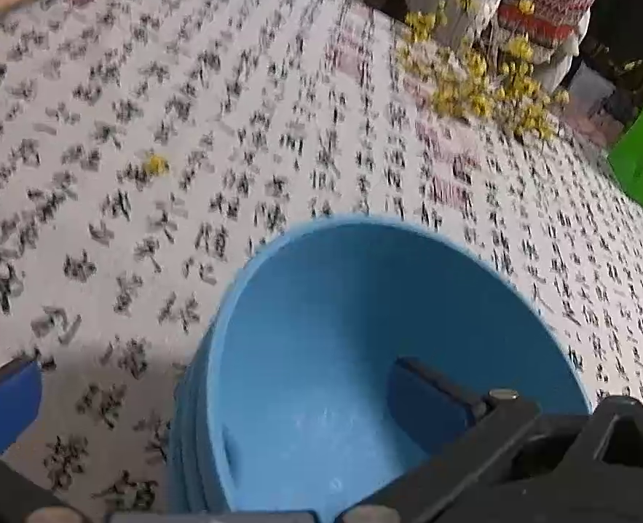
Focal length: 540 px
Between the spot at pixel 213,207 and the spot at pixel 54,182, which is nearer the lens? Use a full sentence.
Of the two, the spot at pixel 54,182 and the spot at pixel 213,207, the one nearest the camera is the spot at pixel 54,182.
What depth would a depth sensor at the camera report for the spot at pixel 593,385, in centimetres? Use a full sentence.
The depth of the spot at pixel 593,385 is 39.7 cm.
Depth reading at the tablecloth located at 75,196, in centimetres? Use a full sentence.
In this image, the depth of the tablecloth located at 75,196 is roughly 28.0 cm.
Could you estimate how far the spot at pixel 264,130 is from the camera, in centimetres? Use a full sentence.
The estimated depth of the spot at pixel 264,130 from the camera is 40.3 cm.
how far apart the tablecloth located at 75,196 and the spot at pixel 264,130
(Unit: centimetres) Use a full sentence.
The distance separating the tablecloth located at 75,196 and the spot at pixel 264,130 is roughly 16.7 cm.
